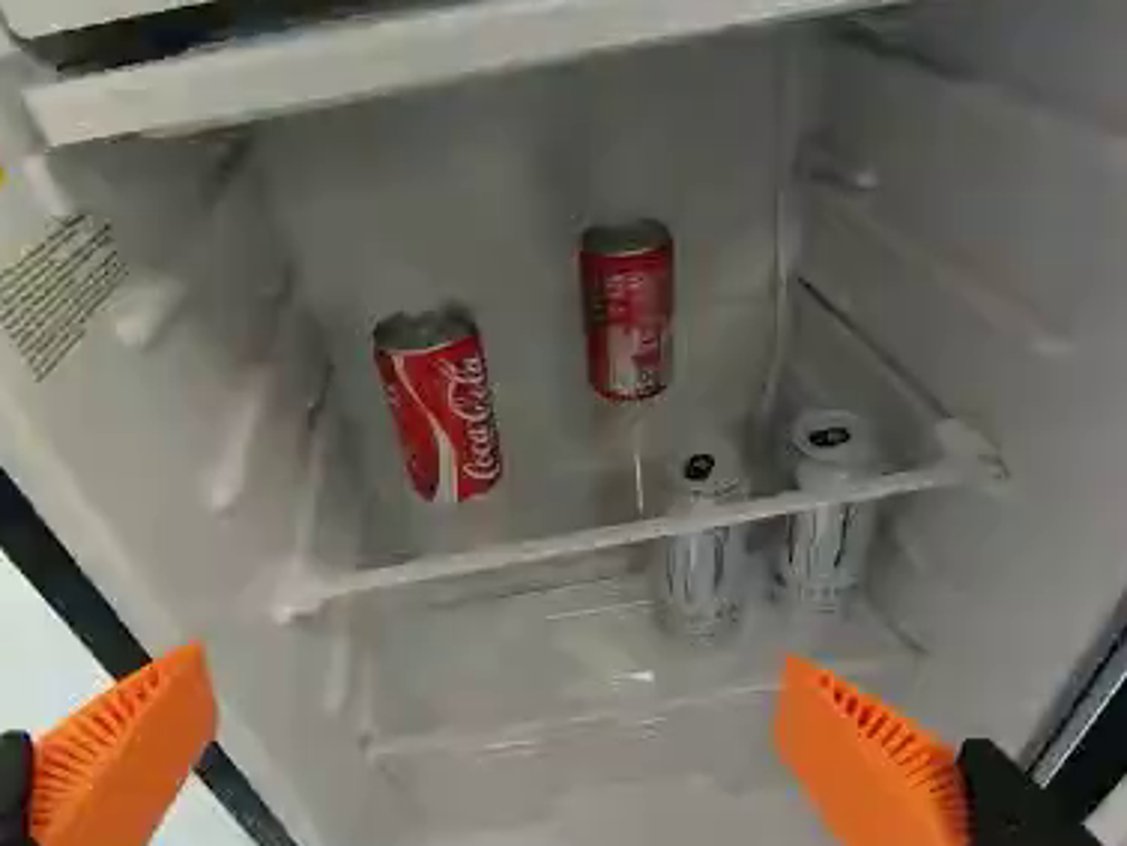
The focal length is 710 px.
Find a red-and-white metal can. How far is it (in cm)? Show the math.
Location: (437, 408)
Endpoints: (422, 310), (454, 499)
Size in pixels = √((454 - 422)² + (499 - 310)²) = 192 px
True size ≈ 11.0 cm
Distance from the camera = focal length · true size / size in pixels = 710 · 11.0 / 192 = 40.7 cm
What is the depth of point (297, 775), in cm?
37.8
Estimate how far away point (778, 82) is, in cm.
49.0
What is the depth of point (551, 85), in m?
0.477
